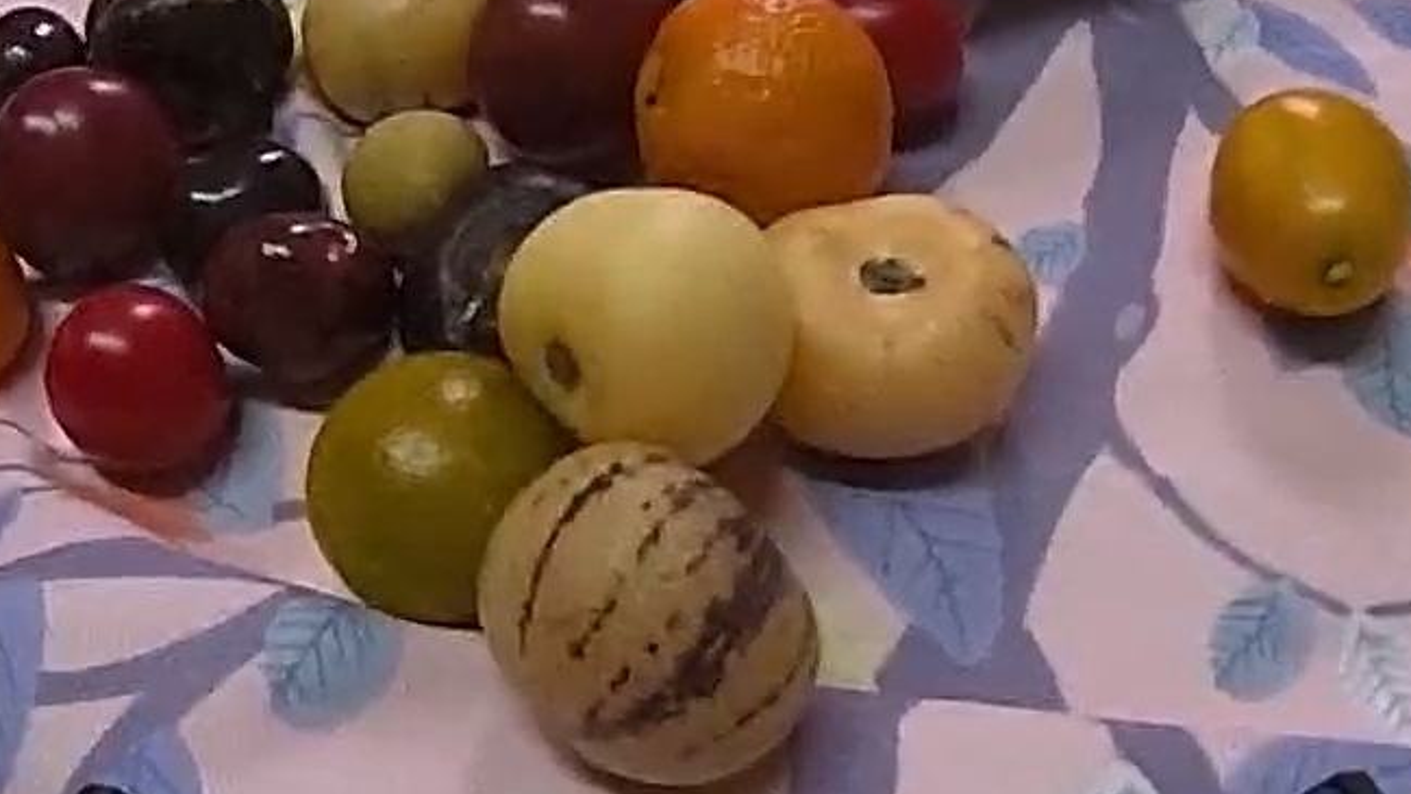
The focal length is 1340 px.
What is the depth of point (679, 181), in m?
0.22
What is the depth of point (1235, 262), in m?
0.21
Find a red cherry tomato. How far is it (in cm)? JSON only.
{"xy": [138, 379], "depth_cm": 19.9}
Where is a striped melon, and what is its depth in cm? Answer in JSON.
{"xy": [644, 616], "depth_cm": 14.0}
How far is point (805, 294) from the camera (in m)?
0.20
